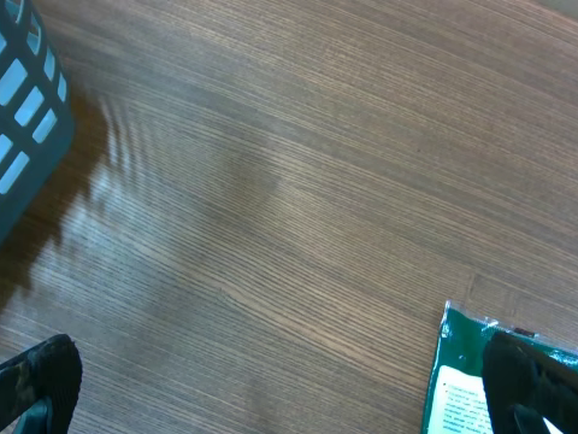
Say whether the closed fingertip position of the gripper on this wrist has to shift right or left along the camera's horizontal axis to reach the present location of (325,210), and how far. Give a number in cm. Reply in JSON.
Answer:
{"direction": "right", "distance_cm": 3.0}

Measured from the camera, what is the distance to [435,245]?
29.5cm

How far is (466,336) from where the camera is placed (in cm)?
27.5

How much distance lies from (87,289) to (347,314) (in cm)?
17.7

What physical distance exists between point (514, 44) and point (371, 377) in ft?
1.053

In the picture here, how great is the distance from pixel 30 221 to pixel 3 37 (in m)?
0.132

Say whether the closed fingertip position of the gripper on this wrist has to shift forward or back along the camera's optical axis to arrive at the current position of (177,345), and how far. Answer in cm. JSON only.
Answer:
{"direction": "forward", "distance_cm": 15.9}

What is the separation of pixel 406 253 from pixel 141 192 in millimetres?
199

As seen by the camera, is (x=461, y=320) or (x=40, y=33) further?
(x=461, y=320)

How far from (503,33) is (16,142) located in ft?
1.315

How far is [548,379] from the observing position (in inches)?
2.88

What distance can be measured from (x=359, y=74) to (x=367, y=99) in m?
0.025

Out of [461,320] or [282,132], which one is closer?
[461,320]

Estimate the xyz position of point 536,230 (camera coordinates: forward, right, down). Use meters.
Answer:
(0.308, 0.195, 0.011)

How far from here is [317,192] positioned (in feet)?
0.971

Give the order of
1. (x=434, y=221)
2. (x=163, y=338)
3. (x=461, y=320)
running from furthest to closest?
(x=434, y=221), (x=461, y=320), (x=163, y=338)

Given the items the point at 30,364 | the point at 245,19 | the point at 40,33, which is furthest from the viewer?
the point at 245,19

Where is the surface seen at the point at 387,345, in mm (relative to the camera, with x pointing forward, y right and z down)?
(270, 68, 89)

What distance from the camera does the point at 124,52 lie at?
31.1 centimetres

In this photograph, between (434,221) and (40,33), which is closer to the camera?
(40,33)

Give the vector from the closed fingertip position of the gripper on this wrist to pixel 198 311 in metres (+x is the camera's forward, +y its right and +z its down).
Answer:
(0.167, -0.059, 0.030)

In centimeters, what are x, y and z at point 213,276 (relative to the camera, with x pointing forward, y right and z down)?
(27.0, -5.2, 4.1)

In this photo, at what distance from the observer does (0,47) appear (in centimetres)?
17.7

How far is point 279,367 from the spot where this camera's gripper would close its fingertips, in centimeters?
17.6

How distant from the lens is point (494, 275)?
0.963 feet

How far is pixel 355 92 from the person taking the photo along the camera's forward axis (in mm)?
324

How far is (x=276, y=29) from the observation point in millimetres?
333
